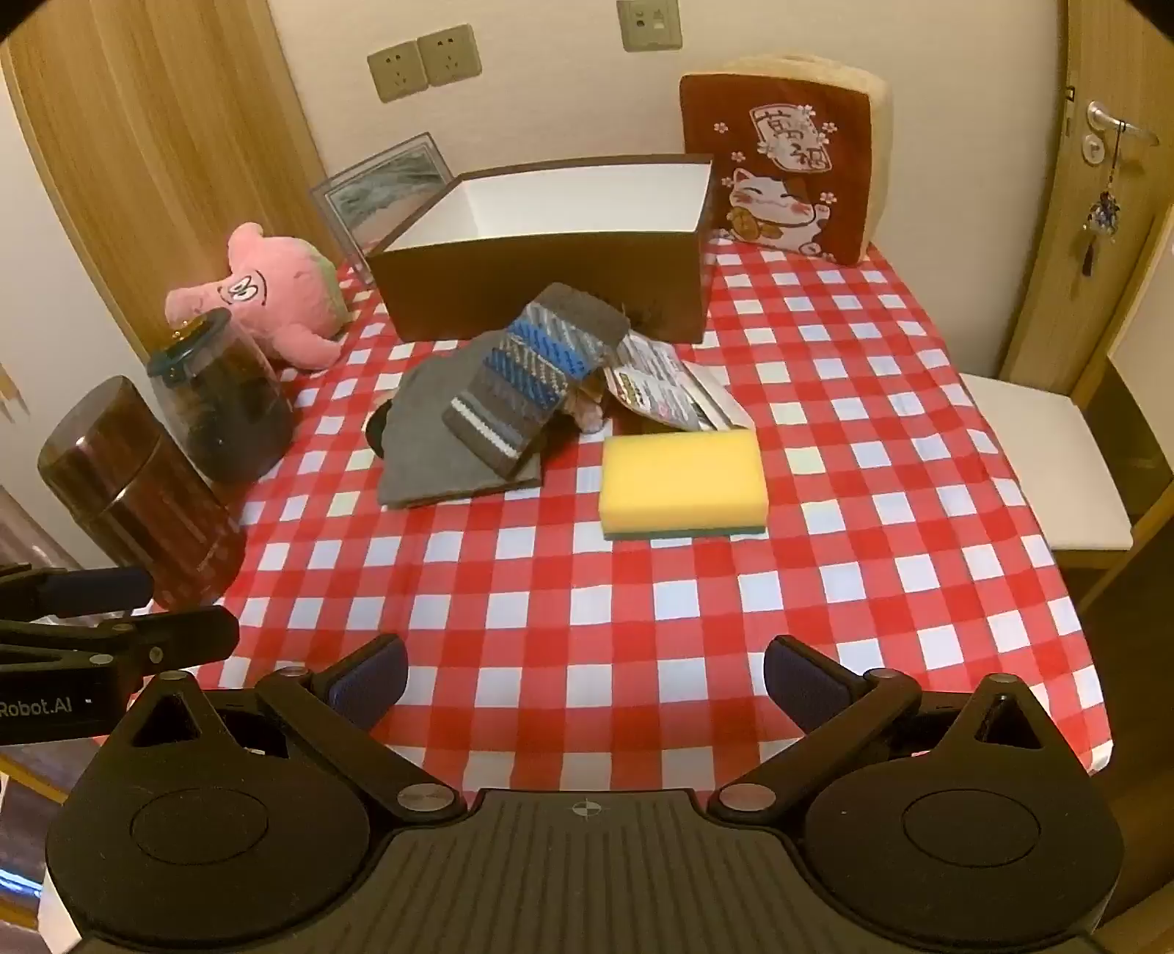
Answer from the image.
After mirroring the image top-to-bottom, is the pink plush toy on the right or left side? left
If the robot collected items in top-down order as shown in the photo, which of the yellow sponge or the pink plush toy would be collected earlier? the pink plush toy
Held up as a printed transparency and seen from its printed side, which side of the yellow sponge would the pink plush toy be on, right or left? left
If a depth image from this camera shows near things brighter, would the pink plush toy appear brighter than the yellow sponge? no
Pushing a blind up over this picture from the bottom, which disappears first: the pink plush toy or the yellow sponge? the yellow sponge
